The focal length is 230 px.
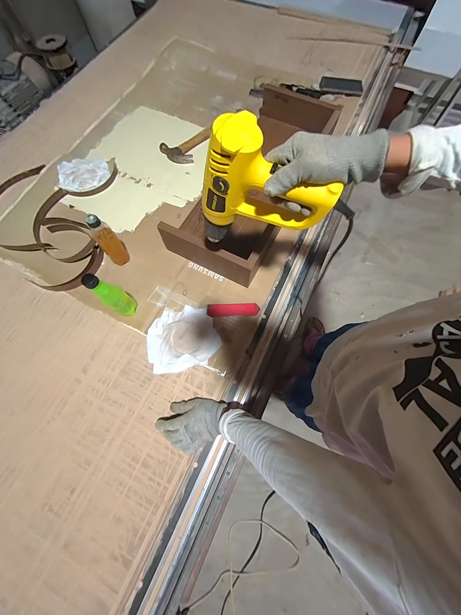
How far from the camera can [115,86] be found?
3.484 ft

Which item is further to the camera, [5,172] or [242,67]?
[242,67]

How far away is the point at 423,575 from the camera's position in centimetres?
15.0

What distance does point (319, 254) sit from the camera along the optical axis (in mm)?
843

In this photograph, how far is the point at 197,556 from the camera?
1.935ft

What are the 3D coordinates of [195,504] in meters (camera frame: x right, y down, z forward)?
(-0.081, 0.456, 0.534)

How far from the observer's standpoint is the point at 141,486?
531 millimetres

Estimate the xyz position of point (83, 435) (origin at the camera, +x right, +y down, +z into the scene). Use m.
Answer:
(-0.360, 0.312, 0.564)

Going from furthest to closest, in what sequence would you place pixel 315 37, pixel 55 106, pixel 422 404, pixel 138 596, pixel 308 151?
pixel 315 37 > pixel 55 106 > pixel 138 596 > pixel 308 151 > pixel 422 404

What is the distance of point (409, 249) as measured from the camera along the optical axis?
4.787 ft

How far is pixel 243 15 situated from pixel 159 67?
0.535 meters

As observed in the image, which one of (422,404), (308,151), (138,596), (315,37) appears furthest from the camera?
(315,37)

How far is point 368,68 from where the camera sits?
3.572ft

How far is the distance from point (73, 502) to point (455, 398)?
2.398 ft

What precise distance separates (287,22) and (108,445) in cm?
191.4

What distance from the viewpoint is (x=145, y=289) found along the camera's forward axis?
0.686 meters

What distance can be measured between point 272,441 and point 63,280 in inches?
27.93

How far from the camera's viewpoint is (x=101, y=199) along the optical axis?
0.791 m

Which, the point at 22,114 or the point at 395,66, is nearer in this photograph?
the point at 395,66

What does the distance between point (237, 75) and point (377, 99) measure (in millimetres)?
653

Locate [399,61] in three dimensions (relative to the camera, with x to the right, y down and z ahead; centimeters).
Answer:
(85.7, -124.3, 116.8)

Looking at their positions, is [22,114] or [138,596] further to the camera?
[22,114]

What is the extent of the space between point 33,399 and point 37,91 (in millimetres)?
1847
